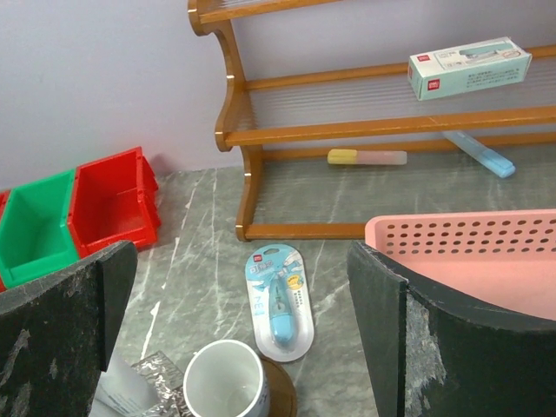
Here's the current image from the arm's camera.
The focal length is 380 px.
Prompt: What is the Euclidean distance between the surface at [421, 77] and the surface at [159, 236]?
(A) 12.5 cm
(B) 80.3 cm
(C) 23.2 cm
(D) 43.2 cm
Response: D

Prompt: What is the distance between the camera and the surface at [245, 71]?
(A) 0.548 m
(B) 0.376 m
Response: A

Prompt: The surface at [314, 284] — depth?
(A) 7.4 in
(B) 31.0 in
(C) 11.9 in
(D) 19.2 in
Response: D

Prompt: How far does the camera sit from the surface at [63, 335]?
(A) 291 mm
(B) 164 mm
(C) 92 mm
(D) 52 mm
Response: C

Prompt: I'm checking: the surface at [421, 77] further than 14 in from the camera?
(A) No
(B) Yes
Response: B

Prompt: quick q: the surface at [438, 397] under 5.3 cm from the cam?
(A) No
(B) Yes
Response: A

